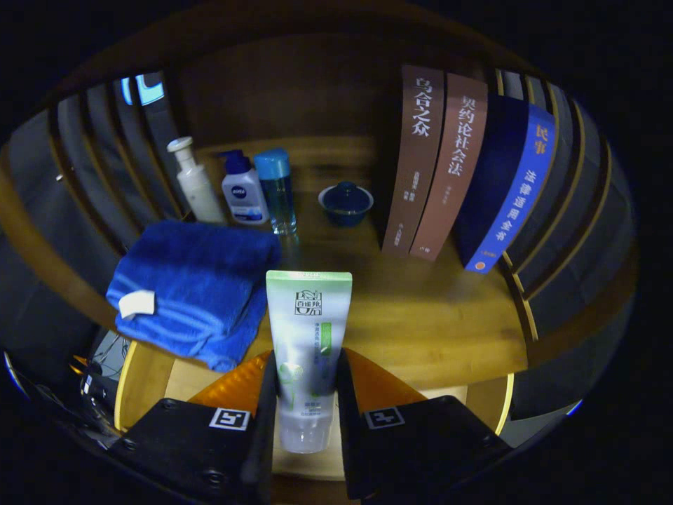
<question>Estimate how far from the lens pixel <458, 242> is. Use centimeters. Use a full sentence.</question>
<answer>The distance between the camera and pixel <458, 242> comes out to 30.2 centimeters.</answer>
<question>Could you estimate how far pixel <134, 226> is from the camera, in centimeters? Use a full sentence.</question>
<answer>The distance between the camera and pixel <134, 226> comes out to 22.1 centimeters.</answer>
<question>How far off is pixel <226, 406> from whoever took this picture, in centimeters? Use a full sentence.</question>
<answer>The photo places pixel <226, 406> at a depth of 6.4 centimeters.</answer>
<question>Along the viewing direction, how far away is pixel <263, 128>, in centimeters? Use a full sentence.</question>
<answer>Pixel <263, 128> is at a depth of 30.2 centimeters.</answer>
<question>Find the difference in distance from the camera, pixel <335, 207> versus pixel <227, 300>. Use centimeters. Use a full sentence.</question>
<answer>The additional distance from the camera to pixel <335, 207>, beyond pixel <227, 300>, is 11.6 centimeters.</answer>
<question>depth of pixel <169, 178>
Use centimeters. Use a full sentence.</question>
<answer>The depth of pixel <169, 178> is 27.9 centimeters.</answer>
